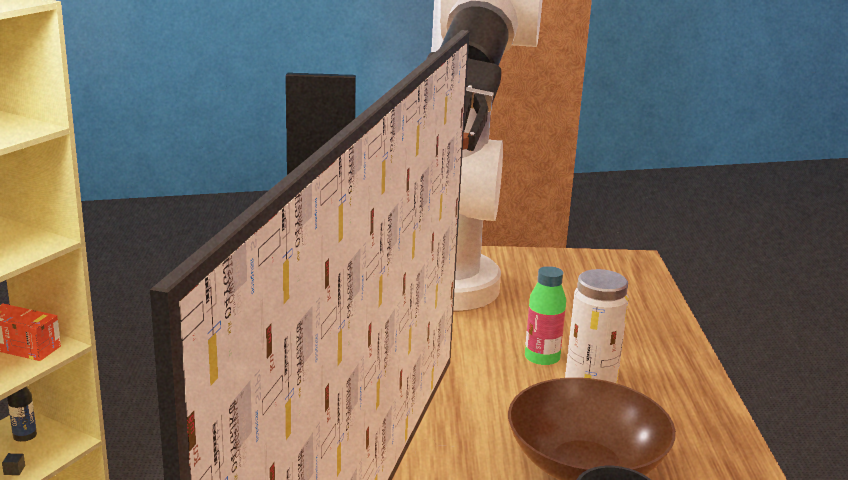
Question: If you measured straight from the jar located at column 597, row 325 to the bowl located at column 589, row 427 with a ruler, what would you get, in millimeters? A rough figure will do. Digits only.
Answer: 112

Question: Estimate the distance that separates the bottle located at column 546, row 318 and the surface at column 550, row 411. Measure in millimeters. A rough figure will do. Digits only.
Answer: 146

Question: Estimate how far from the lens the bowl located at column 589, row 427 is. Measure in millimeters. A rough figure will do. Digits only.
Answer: 1109

